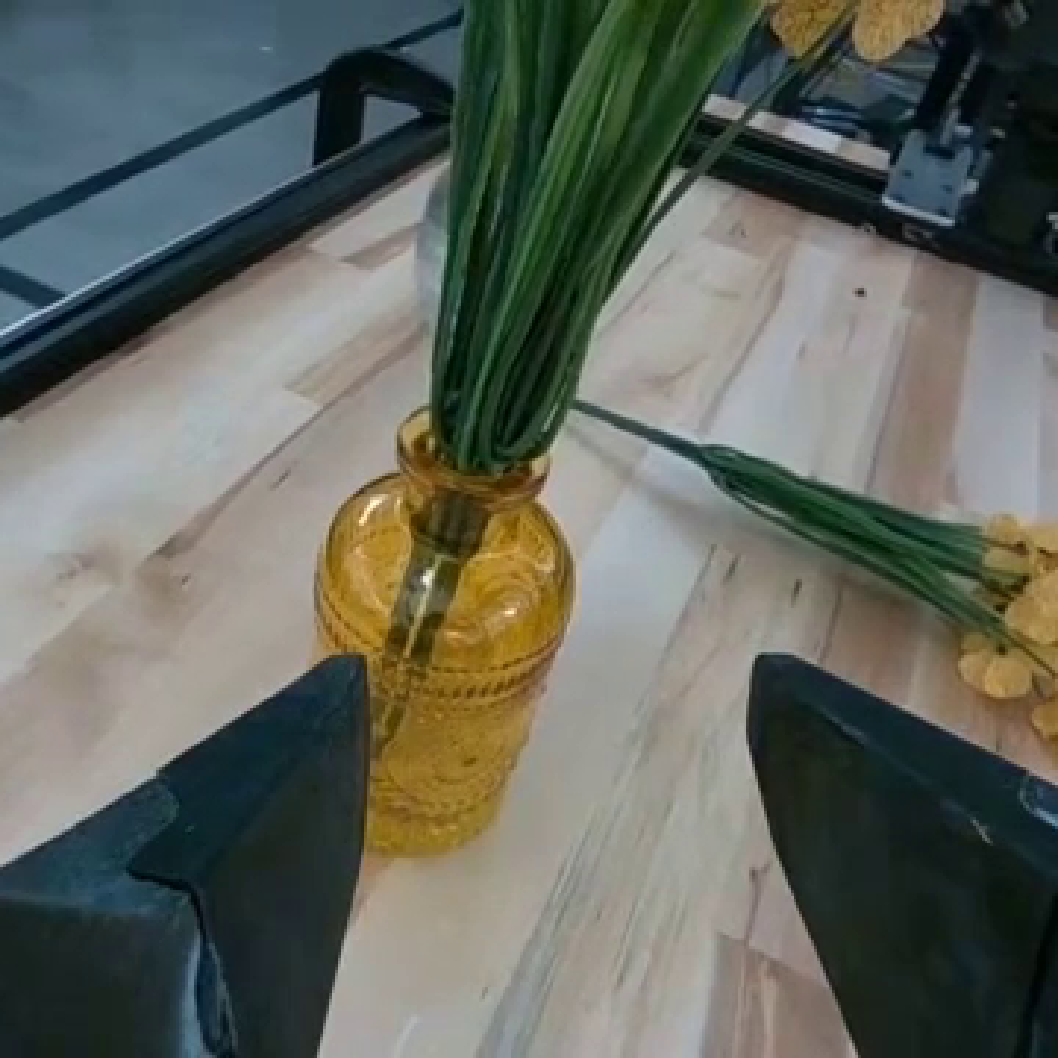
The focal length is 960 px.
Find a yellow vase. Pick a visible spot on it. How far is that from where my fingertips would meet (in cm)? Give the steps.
Where the fingertips would meet: at (561, 704), depth: about 11.0 cm
Yellow vase: at (448, 571), depth: about 21.1 cm
Forward = object depth - fingertip depth = 21.1 - 11.0 = 10.1 cm
Right of the fingertips: about -1.6 cm
Down from the fingertips: about -1.2 cm
Distance = sqrt(forward^2 + right^2 + down^2) = sqrt(10.1^2 + (-1.6)^2 + (-1.2)^2) = 10.3 cm
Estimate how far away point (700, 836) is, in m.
0.29
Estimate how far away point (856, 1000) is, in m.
0.08
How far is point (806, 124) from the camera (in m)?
0.79
